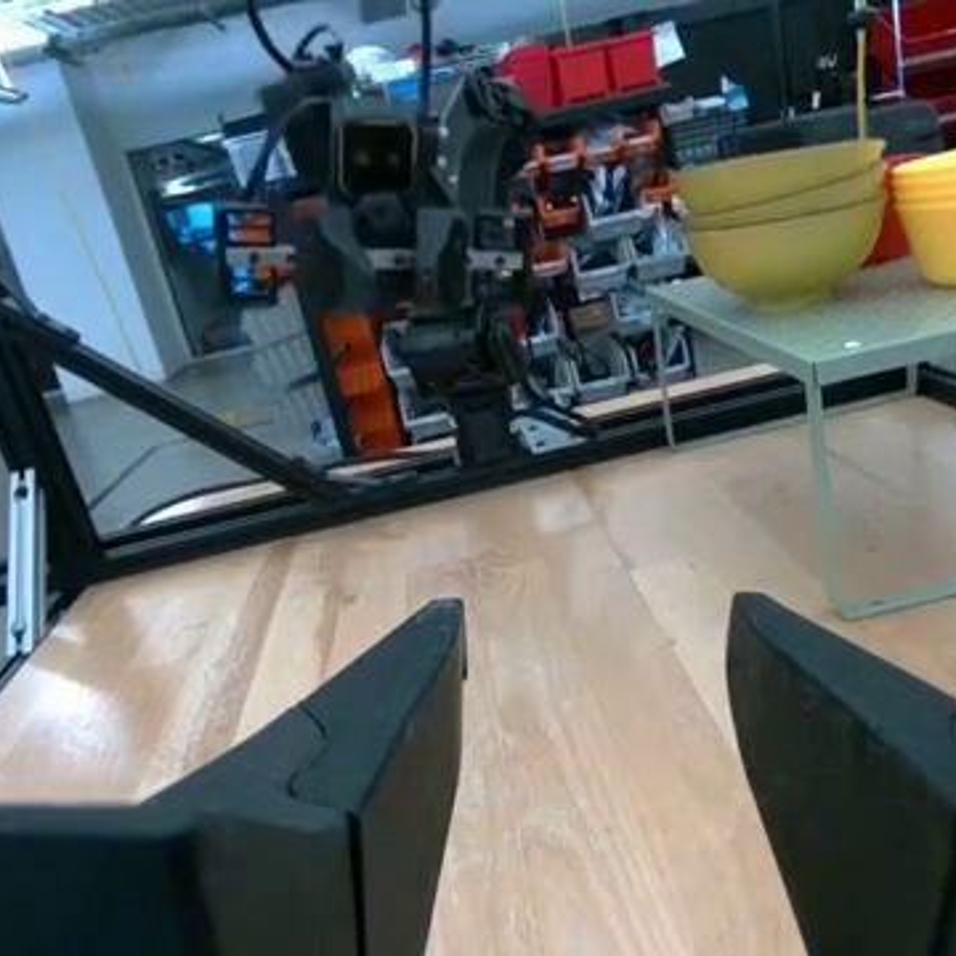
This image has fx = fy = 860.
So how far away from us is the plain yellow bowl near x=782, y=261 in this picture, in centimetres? 47.8
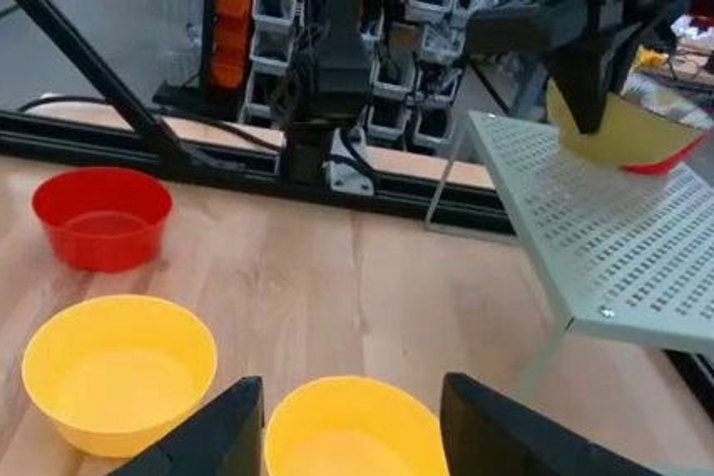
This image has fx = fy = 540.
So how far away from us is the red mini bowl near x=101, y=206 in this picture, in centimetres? 52.2
